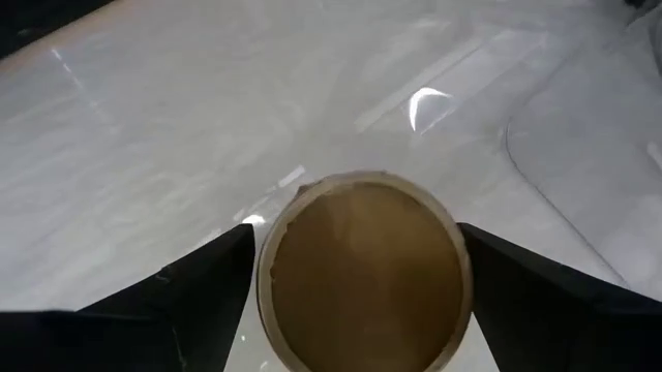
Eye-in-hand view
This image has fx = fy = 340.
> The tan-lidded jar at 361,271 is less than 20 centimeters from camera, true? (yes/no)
yes
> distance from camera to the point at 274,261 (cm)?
8.2 centimeters
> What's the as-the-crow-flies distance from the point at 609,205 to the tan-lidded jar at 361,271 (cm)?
24.9 centimeters
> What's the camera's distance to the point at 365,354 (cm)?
8.3 centimeters
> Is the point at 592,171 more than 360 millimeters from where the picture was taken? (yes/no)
no
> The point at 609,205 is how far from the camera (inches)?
9.5 inches
